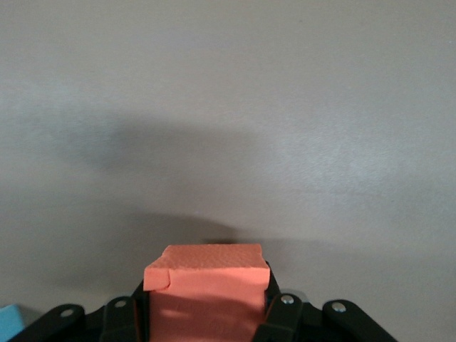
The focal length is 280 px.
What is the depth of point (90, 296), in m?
0.21
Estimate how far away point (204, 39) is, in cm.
19.8
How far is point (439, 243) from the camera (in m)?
0.21
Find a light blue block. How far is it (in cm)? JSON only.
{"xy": [11, 324], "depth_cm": 20.8}
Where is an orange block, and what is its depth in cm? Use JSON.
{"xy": [206, 288], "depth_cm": 12.1}
